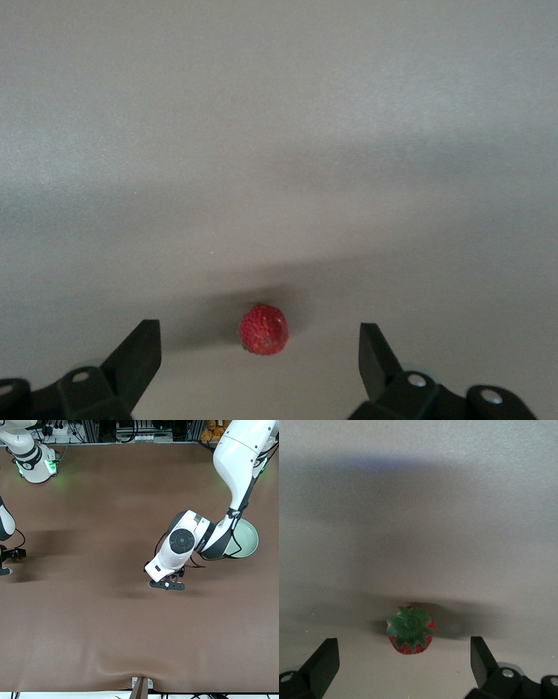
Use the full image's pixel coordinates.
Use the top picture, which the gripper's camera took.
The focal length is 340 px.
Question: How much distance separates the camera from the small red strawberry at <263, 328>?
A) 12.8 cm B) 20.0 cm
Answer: B) 20.0 cm

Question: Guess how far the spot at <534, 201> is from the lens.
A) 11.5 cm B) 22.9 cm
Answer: B) 22.9 cm

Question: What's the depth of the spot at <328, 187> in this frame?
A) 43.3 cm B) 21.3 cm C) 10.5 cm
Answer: B) 21.3 cm

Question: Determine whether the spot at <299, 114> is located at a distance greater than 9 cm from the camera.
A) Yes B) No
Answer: A) Yes

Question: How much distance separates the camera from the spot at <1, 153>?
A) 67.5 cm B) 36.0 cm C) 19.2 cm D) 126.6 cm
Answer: C) 19.2 cm

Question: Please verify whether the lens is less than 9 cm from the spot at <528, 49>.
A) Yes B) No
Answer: B) No

